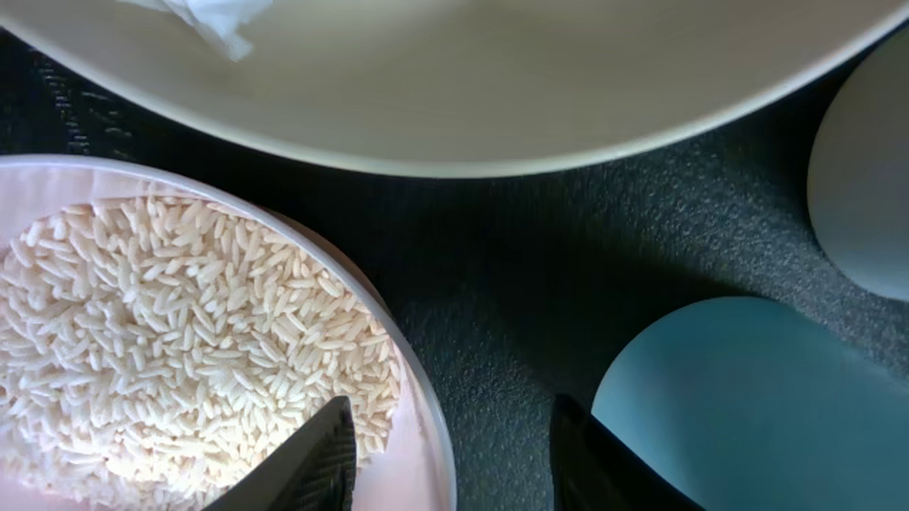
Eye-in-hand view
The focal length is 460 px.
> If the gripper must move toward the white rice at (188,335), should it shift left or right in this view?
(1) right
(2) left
2
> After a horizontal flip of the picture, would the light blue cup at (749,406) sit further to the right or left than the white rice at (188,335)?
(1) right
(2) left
2
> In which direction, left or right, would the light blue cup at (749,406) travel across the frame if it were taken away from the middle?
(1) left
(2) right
2
